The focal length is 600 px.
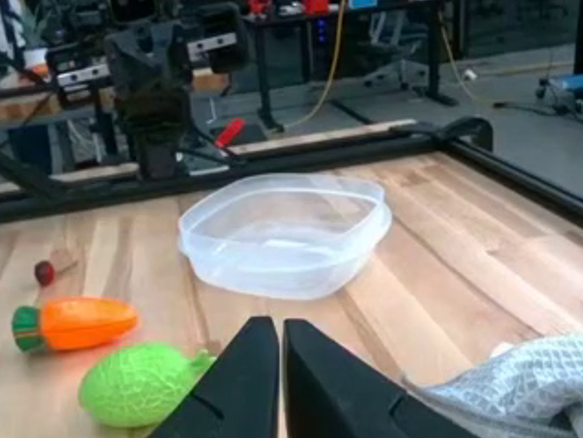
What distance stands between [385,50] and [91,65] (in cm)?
451.7

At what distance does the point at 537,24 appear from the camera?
4.939 m

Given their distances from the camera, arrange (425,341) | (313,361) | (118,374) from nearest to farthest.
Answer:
1. (313,361)
2. (118,374)
3. (425,341)

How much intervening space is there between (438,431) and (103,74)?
21.74 inches

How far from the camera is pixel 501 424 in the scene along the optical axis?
0.304 meters

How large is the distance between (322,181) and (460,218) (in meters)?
0.138

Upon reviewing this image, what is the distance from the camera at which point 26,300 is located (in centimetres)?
50.9

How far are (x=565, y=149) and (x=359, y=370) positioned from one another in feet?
11.689

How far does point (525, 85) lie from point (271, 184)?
181.14 inches

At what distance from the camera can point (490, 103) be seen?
14.234ft

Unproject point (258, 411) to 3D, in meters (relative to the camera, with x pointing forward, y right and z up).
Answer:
(0.069, -0.004, -0.022)

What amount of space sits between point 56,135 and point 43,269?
1.406 meters

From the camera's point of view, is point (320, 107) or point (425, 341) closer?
point (425, 341)

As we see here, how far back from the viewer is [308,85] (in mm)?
4814

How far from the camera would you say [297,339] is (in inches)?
3.71

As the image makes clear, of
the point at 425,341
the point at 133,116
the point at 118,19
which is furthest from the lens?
the point at 133,116

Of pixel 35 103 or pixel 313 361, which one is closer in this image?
pixel 313 361

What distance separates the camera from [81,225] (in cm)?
67.1

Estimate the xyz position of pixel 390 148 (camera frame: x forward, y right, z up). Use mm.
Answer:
(799, 127, 92)

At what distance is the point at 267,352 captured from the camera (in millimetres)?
88

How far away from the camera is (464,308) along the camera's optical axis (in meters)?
0.449

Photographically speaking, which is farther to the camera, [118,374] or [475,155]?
[475,155]

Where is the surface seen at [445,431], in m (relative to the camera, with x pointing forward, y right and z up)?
(0.067, 0.017, -0.023)
